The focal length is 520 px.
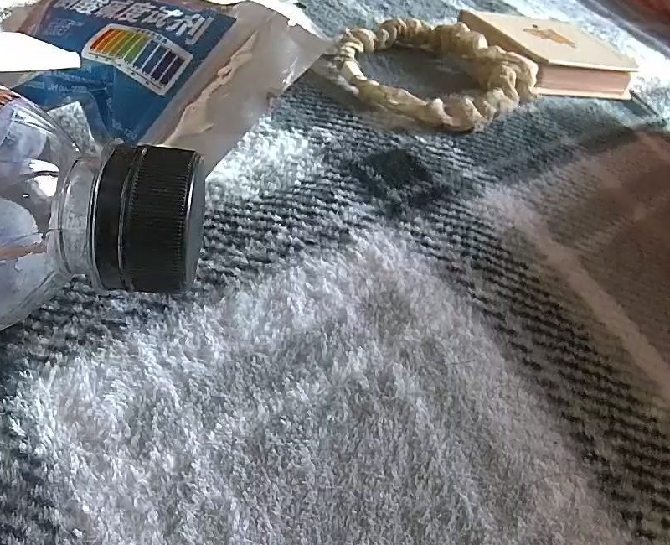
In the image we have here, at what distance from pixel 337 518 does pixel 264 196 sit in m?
0.09

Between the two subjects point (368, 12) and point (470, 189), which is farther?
point (368, 12)

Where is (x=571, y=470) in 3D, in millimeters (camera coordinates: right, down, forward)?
(51, 38, 112)

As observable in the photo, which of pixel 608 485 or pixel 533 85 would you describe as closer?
pixel 608 485

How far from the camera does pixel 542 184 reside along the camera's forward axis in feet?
0.59

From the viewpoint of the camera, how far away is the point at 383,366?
0.12 metres

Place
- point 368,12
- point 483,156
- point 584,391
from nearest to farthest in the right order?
point 584,391 < point 483,156 < point 368,12

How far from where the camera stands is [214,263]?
13.4 cm

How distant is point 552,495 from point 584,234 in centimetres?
8.7

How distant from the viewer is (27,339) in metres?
0.11

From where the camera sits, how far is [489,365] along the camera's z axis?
12.7 centimetres

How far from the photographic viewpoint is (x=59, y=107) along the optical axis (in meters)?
0.16

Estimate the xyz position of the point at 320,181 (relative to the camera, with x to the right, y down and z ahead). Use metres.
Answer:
(-0.003, -0.025, 0.161)

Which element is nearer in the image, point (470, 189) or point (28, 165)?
point (28, 165)

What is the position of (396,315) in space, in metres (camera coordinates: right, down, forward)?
(0.014, 0.009, 0.132)

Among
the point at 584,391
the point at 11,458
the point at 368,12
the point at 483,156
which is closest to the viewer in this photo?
the point at 11,458

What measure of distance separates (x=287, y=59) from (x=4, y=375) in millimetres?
110

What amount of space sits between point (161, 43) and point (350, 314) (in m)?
0.10

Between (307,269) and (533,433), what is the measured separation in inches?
2.45

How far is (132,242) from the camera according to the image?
0.318 feet

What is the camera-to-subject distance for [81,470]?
93 mm

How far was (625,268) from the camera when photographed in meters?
0.16

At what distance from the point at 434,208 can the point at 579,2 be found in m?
0.30
